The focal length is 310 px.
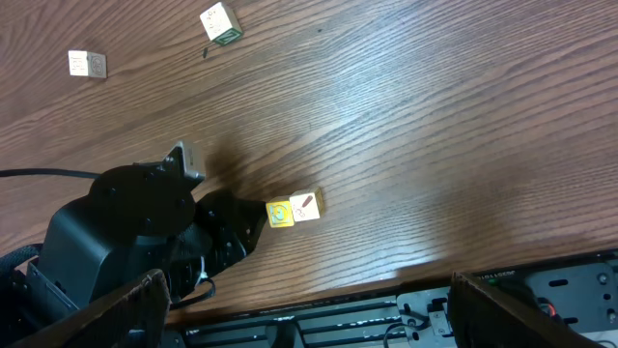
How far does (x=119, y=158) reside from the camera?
0.445 meters

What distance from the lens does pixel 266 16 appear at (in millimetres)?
357

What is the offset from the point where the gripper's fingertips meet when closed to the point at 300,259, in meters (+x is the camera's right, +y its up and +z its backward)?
(-0.007, -0.075, -0.303)

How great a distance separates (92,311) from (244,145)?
1.088 feet

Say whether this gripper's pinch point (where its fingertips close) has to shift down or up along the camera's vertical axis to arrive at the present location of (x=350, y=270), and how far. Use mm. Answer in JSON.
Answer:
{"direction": "down", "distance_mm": 84}

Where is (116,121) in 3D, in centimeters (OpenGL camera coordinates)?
(-26.6, 7.2, -43.5)

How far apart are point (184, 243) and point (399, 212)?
0.228m

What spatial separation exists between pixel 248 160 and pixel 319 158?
91 millimetres

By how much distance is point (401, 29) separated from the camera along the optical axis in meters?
0.323

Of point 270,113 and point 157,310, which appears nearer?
point 157,310

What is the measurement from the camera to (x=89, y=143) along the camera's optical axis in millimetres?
454

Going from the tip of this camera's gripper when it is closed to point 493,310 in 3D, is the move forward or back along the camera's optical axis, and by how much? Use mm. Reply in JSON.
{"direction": "back", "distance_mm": 22}

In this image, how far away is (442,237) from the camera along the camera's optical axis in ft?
1.141

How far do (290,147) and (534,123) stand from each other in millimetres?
254

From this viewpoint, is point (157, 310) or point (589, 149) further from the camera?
point (589, 149)

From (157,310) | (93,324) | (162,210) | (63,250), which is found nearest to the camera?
(93,324)

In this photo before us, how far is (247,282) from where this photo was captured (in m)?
0.425

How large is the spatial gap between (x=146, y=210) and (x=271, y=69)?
9.04 inches

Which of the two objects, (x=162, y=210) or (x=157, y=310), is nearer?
(x=157, y=310)

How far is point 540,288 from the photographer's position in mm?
320

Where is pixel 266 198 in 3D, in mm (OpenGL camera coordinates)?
(-50, -33, -395)

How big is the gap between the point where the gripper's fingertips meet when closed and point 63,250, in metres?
0.151

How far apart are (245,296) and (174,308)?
0.130 m

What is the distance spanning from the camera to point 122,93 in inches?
16.73

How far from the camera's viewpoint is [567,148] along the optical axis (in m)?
0.302

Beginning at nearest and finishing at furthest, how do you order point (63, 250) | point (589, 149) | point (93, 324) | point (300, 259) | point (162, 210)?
point (93, 324), point (63, 250), point (162, 210), point (589, 149), point (300, 259)

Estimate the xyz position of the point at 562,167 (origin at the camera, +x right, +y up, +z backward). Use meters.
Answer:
(0.252, 0.005, -0.306)
